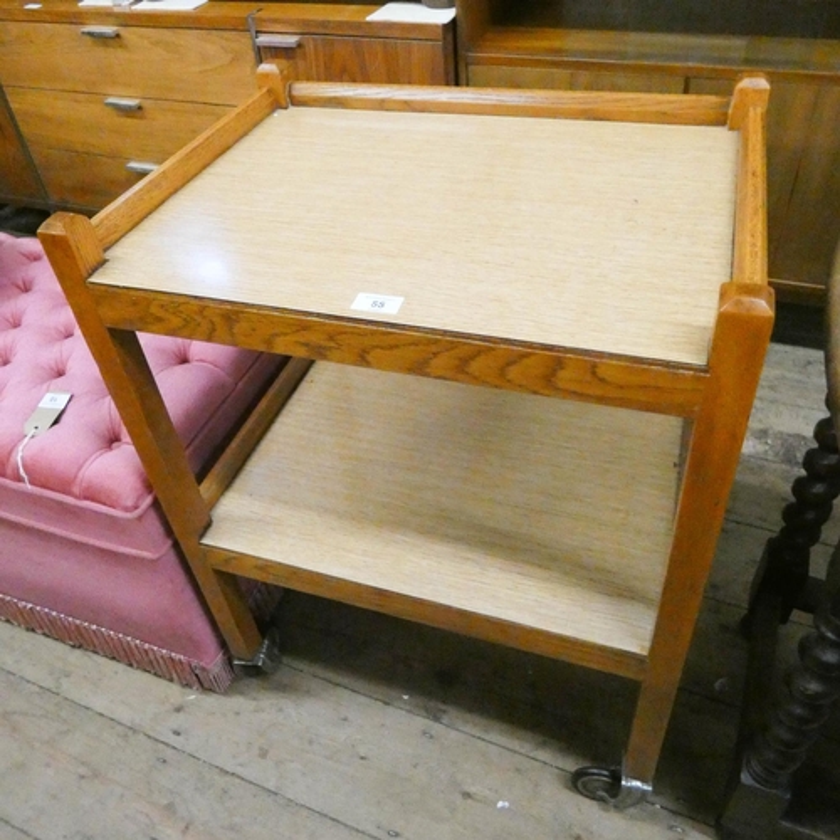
[request] depth from camera for the trolley lower shelf seen at (462, 511)
In feet, please. No need to be exact. Return JSON.
[reply] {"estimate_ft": 5}
[request] What's the z-distance of the white paper price tag seen at (377, 303) from the camera? In feet, please. No need to be exact. Return JSON.
[reply] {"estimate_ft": 4}
[request] Estimate the distance from the camera to the wooden trolley leg seen at (694, 535). In feet, please. No need to be exact. Return JSON.
[reply] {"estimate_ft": 4}
[request] Find the depth of the drawer front seen at (110, 123). In feet, please. No need to be exact. Return JSON.
[reply] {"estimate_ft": 8}
[request] Say the depth of the spot at (496, 296). In feet, please. No need to be exact. Return JSON.
[reply] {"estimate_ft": 4}
[request] Going by depth from the camera, is the spot at (256, 691) the nearer one relative to the spot at (612, 239)? Return JSON.
[reply] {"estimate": false}
[request] Checking: how far is the spot at (19, 691) from my camera right now? In feet, please. No need to be exact. Return JSON.
[reply] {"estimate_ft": 5}
[request] What's the 3D distance the trolley lower shelf seen at (462, 511) to the drawer front seen at (110, 123)? In feet, please. No need to be exact. Return JSON.
[reply] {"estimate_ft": 5}
